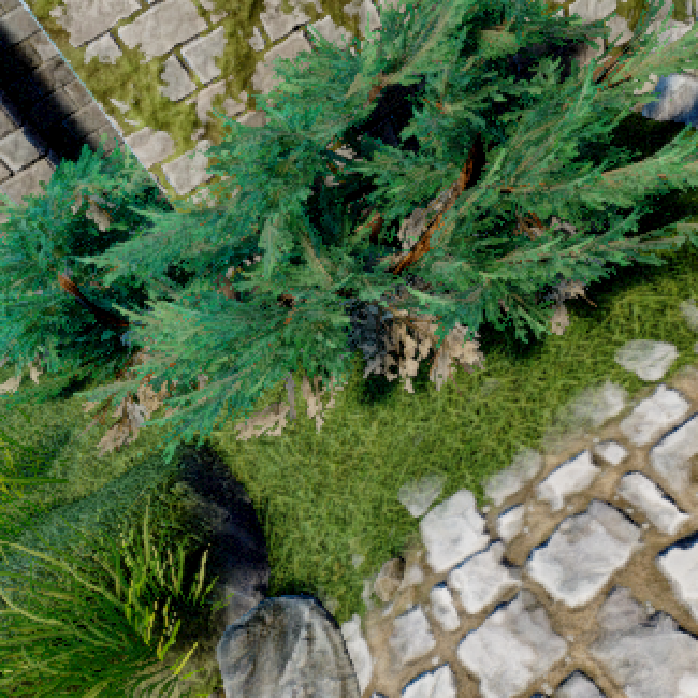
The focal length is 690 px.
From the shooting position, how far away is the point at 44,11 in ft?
11.5

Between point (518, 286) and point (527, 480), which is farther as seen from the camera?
point (527, 480)

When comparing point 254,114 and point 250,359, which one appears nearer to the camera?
point 250,359

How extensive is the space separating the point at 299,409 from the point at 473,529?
145cm

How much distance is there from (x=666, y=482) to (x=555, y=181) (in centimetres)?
111

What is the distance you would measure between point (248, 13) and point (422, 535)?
2.64 metres

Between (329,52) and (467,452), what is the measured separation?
1932 mm

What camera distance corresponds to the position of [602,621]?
203 centimetres

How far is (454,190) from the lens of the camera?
271 centimetres

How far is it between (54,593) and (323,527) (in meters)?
1.19

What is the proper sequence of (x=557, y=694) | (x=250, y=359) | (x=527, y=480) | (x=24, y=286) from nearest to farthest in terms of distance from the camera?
(x=557, y=694)
(x=250, y=359)
(x=527, y=480)
(x=24, y=286)

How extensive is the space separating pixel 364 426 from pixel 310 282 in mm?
937

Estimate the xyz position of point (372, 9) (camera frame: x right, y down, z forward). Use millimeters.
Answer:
(164, -1702, 3816)

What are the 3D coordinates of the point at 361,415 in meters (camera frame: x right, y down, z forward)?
(0.09, 0.36, 3.51)

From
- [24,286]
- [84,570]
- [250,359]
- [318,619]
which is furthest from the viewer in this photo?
[24,286]

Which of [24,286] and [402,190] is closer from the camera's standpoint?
[402,190]

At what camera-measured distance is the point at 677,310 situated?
2.72m

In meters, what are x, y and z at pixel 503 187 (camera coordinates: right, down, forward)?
(0.57, -0.56, 2.51)

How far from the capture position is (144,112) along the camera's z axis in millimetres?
3750

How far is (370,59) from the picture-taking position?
10.2ft

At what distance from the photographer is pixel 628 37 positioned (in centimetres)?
422

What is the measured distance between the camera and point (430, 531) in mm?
2746

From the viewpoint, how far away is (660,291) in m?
2.85
